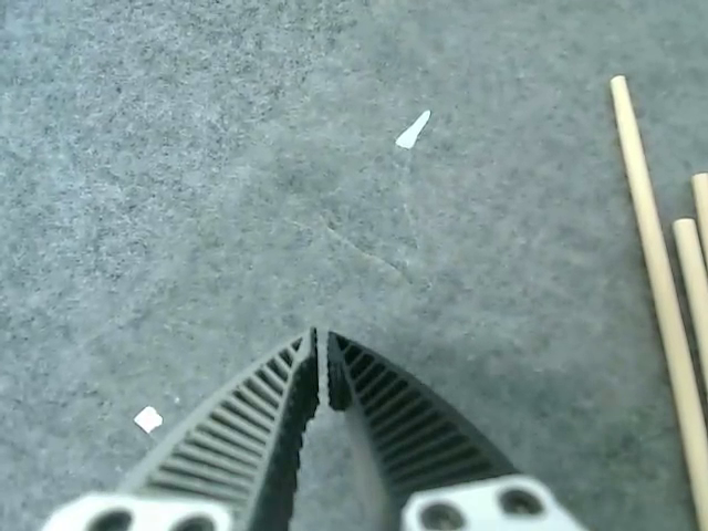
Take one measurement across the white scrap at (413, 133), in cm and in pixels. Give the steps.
True size ≈ 1.4 cm
Opposite edges: (400, 146), (429, 118)
Apparent size = sqrt((429 - 400)^2 + (146 - 118)^2) = 40 px
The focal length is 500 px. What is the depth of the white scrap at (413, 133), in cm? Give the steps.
Depth = focal length * true size / apparent size = 500 * 1.4 / 40 = 17.5 cm
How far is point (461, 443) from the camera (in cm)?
8.7
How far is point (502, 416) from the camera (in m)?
0.14
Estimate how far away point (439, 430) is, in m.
0.09
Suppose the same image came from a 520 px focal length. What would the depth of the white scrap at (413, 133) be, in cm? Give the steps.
Depth = focal length * true size / apparent size = 520 * 1.4 / 40 = 18.2 cm
